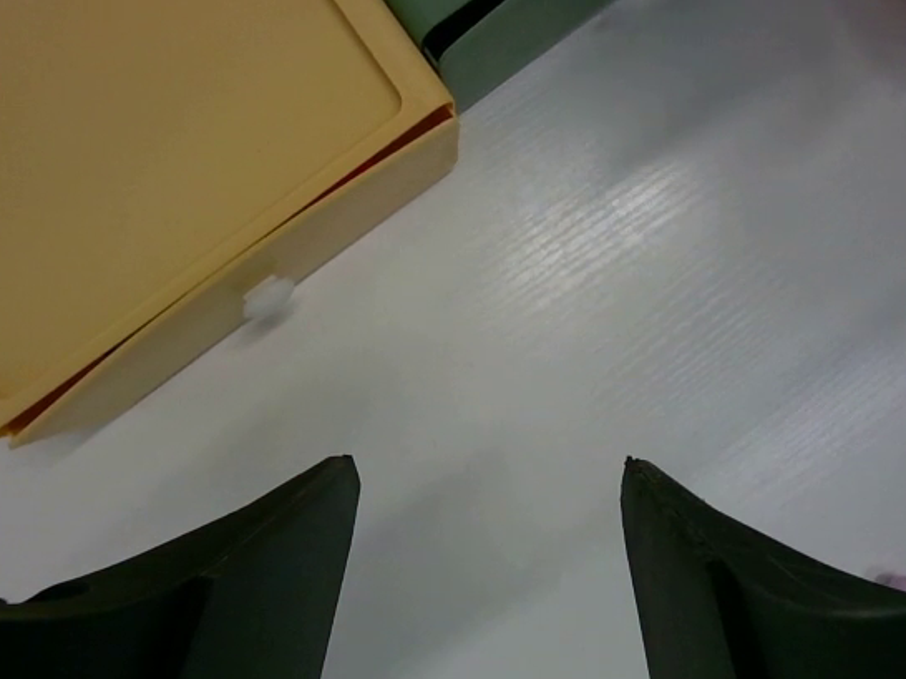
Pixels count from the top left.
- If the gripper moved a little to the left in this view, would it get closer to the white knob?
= yes
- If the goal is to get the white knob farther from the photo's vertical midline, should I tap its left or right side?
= right
